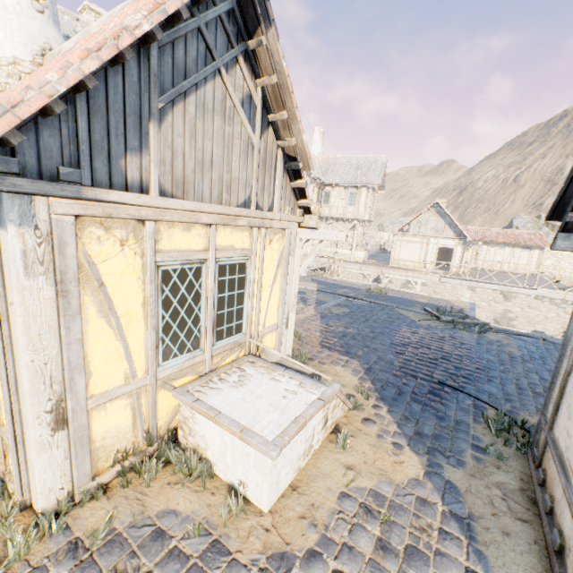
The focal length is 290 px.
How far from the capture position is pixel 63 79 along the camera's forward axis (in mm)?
1917

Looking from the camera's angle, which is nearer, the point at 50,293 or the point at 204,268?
the point at 50,293

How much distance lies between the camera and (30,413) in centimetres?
249

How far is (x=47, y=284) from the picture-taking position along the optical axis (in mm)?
2410

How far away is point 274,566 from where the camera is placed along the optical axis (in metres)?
2.54

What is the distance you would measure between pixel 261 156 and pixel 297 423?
371 centimetres

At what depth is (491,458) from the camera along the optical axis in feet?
13.2

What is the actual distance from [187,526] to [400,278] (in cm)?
2306

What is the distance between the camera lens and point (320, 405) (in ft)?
11.9

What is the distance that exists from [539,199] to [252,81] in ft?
249

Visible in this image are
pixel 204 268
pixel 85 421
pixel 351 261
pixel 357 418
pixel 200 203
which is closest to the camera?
pixel 85 421

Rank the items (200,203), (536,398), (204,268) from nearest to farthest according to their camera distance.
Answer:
1. (200,203)
2. (204,268)
3. (536,398)

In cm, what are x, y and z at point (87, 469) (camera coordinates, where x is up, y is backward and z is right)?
(-189, -295, -205)

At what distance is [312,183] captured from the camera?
25.0 meters

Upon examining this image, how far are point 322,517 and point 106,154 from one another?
4.17 meters

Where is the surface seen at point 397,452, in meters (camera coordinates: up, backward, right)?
(-2.31, -3.99, 1.54)

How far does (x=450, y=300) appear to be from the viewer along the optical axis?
14.2m

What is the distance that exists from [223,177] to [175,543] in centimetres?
398

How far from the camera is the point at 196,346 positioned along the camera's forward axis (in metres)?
3.93

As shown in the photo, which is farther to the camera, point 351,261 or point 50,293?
point 351,261

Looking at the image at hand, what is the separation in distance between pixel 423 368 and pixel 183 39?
7134 mm

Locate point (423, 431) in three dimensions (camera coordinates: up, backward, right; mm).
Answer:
(-2261, -4453, 2136)

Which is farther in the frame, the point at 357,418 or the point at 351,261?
the point at 351,261
